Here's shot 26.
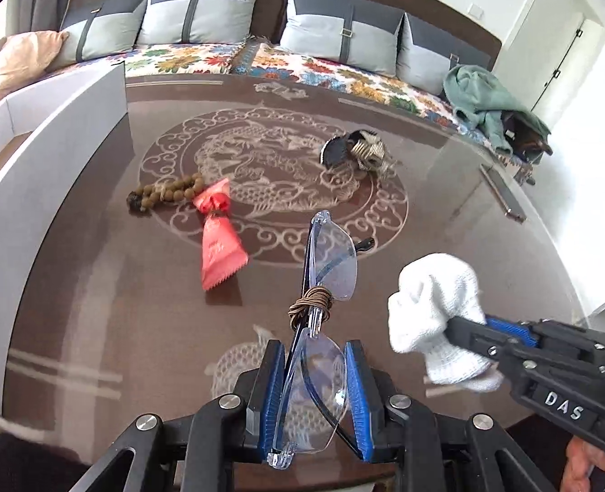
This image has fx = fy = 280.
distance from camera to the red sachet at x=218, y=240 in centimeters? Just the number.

22

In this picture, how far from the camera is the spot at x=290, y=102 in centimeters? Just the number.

50

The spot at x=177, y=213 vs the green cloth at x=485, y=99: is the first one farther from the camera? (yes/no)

No

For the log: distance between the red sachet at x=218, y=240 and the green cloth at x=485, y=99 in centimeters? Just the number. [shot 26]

138

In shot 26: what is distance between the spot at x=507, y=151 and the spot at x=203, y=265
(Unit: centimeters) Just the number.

136

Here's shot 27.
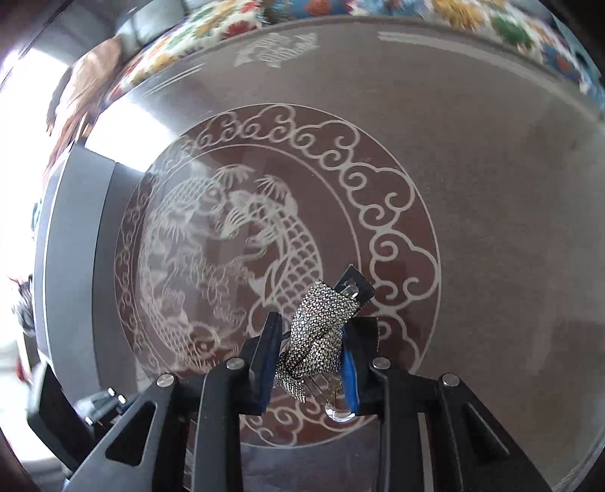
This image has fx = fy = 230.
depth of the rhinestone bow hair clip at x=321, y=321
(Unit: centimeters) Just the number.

11

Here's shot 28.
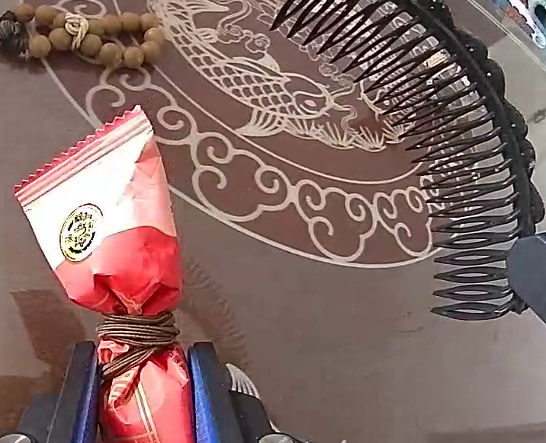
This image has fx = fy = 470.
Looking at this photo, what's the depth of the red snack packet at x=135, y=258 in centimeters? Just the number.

10

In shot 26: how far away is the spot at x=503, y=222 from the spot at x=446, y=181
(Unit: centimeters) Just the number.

14

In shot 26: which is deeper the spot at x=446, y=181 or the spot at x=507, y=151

spot at x=507, y=151

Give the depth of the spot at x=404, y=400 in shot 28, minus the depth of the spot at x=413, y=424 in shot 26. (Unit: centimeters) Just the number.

18

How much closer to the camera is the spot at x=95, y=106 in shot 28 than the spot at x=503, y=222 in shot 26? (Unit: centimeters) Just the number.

22

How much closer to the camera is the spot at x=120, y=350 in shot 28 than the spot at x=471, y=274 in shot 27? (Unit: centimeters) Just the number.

3

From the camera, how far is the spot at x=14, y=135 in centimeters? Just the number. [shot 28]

18

